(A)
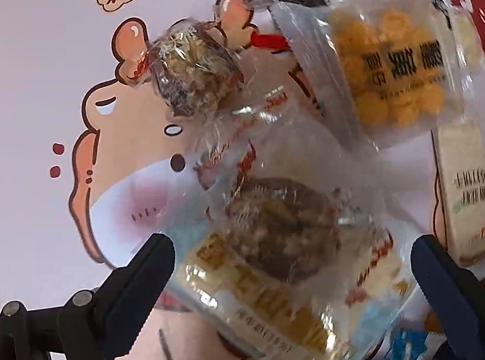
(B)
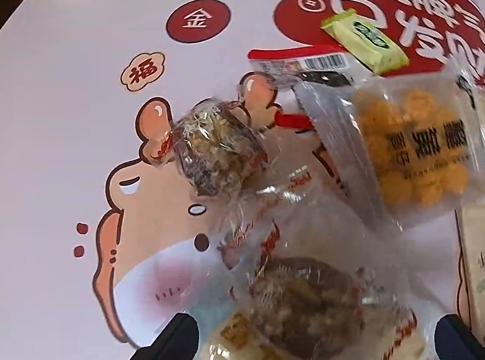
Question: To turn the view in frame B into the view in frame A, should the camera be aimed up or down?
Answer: down

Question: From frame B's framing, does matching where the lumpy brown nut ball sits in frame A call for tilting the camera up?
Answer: no

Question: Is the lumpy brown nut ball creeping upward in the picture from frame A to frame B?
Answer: no

